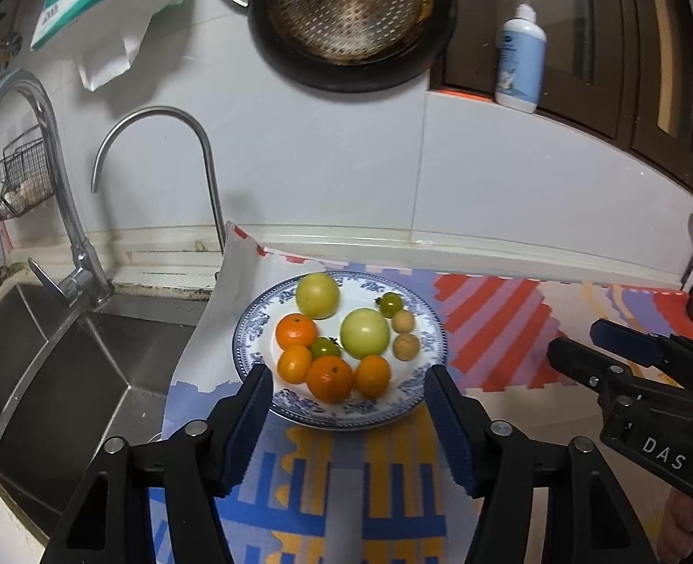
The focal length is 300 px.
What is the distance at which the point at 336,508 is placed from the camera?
0.17 meters

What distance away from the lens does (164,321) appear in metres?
0.35

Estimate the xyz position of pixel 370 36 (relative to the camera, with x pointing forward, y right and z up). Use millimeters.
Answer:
(227, 23, 246)

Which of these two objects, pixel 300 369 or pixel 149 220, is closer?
pixel 300 369

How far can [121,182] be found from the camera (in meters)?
0.37

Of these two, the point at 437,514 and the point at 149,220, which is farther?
the point at 149,220

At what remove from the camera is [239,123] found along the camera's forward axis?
0.33 meters

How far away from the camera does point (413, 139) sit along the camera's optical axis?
0.33m

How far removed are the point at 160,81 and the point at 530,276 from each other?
23.91 inches

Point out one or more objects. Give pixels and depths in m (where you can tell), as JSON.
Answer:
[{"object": "lotion bottle", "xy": [521, 52]}, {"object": "steel sink", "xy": [58, 352]}, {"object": "dark pan", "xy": [352, 23]}, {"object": "mat", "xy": [499, 327], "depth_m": 0.334}, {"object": "blue-patterned plate", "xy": [249, 333], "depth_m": 0.304}]

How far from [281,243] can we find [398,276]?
0.542 ft

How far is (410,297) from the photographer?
359 millimetres

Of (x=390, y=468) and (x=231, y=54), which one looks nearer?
(x=390, y=468)

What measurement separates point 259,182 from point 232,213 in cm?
6.4

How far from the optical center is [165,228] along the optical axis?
0.41 metres

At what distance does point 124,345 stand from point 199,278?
17.7 cm

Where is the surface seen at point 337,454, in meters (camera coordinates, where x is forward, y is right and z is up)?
(0.210, -0.007, -0.135)

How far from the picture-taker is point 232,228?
0.32 metres
